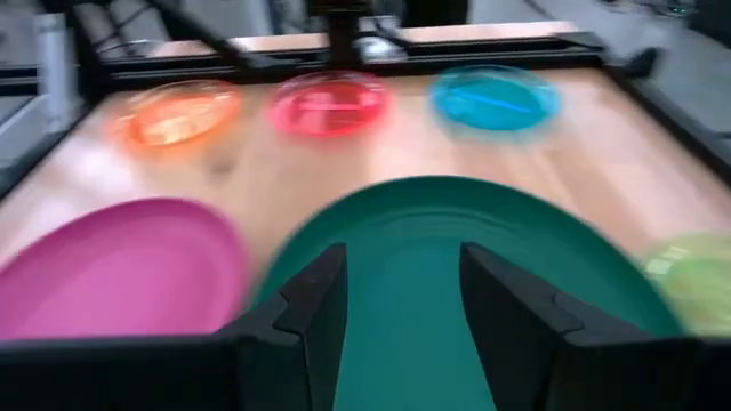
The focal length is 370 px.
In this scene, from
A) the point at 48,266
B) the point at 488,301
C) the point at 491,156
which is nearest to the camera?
the point at 488,301

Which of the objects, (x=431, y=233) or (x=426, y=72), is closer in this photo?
(x=431, y=233)

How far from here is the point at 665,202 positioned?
328mm

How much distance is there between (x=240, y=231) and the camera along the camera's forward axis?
0.331 metres

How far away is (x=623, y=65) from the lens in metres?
0.472

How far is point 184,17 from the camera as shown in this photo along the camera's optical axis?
490 millimetres

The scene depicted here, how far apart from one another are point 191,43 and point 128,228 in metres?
0.431

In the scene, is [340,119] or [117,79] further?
[117,79]

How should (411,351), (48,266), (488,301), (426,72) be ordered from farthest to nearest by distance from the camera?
(426,72), (48,266), (411,351), (488,301)

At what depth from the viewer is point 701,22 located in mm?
2483

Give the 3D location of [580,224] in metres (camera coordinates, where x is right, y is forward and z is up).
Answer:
(0.153, 0.261, -0.013)

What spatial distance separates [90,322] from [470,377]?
0.880 ft

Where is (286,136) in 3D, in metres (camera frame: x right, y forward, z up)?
(-0.092, 0.435, 0.082)

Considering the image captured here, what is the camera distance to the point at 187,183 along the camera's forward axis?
1.259 ft

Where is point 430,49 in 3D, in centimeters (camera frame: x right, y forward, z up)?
(9.6, 54.7, 23.1)

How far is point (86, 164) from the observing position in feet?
1.370

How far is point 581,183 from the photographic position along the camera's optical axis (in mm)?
352

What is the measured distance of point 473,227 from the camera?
11.33 inches

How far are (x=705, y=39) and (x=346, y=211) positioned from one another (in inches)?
127.92

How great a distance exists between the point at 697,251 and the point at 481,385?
0.217 m

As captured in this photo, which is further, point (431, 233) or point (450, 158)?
point (450, 158)

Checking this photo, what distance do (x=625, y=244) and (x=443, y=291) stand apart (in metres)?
0.161

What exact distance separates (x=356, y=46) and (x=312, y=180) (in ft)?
0.786
